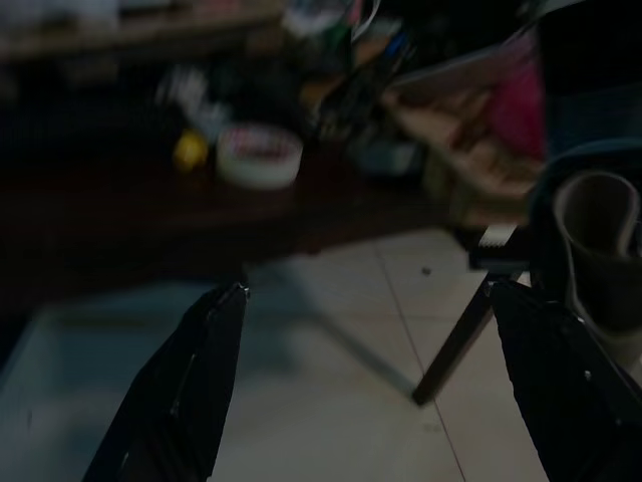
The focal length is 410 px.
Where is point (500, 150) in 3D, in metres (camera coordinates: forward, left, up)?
(0.526, -0.222, 0.118)

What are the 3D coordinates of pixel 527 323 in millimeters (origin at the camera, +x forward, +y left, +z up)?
(90, -44, -19)

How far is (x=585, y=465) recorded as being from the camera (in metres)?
0.069

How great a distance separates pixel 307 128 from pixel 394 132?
0.350ft

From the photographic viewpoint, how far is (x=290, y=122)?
1.628 feet

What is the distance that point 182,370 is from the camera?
7.3 centimetres

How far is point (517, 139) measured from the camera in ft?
1.688

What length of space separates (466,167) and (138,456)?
1.294 ft

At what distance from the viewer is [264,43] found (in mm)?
471

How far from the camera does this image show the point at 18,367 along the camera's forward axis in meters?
0.860

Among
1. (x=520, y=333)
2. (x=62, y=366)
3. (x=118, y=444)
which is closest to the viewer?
(x=118, y=444)

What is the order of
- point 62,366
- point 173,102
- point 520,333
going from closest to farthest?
1. point 520,333
2. point 173,102
3. point 62,366

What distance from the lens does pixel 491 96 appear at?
538 millimetres

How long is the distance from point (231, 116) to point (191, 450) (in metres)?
0.463

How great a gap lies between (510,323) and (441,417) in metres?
1.093

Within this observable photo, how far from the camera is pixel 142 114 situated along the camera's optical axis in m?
0.404

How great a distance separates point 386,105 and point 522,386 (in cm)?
48.6

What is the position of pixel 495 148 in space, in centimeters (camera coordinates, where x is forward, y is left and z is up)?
(53.0, -21.7, 12.1)

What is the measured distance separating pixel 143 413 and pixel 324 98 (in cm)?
51.0

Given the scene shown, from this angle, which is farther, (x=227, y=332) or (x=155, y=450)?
(x=227, y=332)

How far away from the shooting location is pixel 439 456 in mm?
963

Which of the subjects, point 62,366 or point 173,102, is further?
point 62,366

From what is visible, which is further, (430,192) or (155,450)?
(430,192)
